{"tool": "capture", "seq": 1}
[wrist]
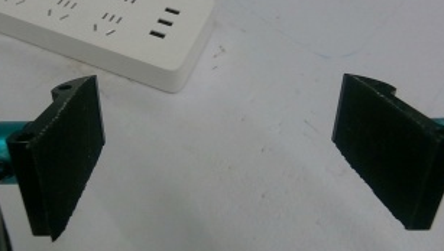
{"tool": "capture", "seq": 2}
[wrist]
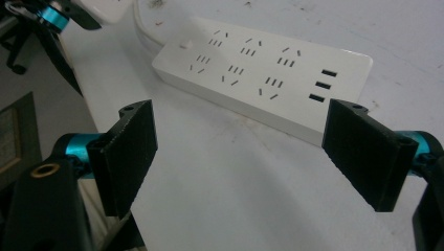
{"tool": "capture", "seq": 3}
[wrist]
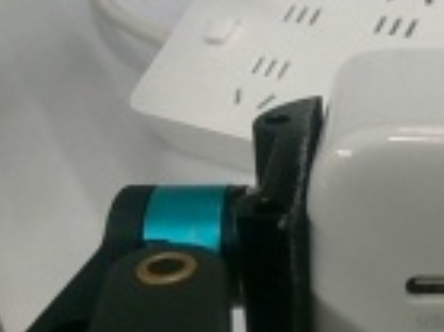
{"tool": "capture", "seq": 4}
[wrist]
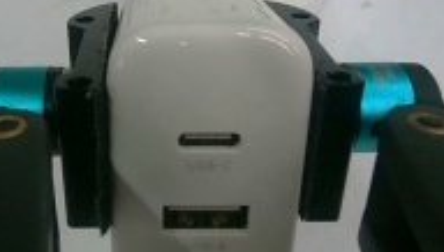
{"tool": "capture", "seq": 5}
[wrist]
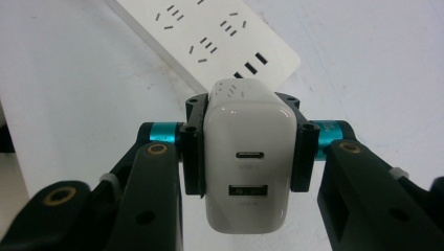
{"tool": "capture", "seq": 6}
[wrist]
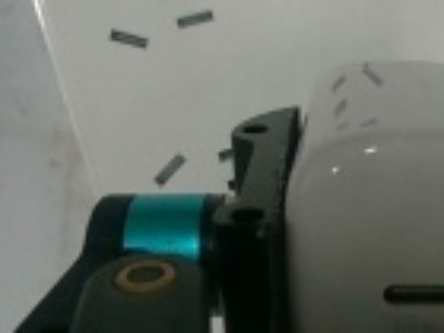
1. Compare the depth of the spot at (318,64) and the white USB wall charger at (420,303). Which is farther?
the spot at (318,64)
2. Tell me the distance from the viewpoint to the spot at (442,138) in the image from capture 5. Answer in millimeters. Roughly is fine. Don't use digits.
two hundred forty-nine millimetres
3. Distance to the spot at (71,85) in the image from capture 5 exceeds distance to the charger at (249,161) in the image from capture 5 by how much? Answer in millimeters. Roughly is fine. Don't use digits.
one hundred twenty-three millimetres
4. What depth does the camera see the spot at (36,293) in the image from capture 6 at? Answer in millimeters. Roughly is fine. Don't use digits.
one hundred seventy-six millimetres
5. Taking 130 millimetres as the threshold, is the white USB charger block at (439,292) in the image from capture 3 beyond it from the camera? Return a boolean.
false
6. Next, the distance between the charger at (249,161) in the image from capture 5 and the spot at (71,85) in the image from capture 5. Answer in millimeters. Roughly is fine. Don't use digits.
one hundred ninety-eight millimetres
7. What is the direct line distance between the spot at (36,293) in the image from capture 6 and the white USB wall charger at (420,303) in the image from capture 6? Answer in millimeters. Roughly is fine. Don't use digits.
one hundred eighteen millimetres
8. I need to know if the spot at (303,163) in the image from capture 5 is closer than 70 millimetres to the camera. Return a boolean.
false
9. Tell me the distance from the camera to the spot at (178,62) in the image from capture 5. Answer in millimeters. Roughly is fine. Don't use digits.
one hundred ninety-four millimetres
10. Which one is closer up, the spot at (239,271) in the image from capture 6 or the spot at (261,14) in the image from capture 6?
the spot at (239,271) in the image from capture 6
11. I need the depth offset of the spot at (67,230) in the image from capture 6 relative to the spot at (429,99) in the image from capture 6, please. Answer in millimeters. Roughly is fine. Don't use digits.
eighty-seven millimetres
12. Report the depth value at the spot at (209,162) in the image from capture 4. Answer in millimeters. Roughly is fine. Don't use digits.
eighty-six millimetres
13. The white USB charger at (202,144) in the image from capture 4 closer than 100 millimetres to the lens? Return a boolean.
true
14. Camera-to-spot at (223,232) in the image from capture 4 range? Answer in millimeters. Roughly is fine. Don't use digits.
ninety-three millimetres
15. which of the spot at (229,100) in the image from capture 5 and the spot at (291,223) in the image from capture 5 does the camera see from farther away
the spot at (291,223) in the image from capture 5
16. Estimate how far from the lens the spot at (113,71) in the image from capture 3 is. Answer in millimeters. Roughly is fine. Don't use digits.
three hundred sixty-four millimetres
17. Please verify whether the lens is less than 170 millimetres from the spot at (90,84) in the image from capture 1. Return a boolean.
true
